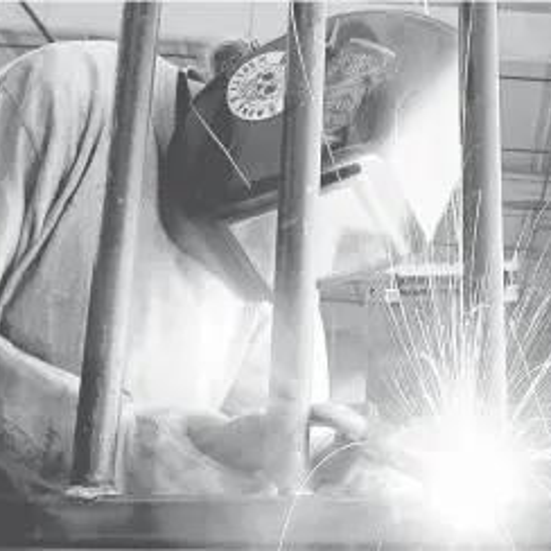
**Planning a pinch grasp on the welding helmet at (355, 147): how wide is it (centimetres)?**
23.5 centimetres

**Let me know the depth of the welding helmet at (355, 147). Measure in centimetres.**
139.1 centimetres

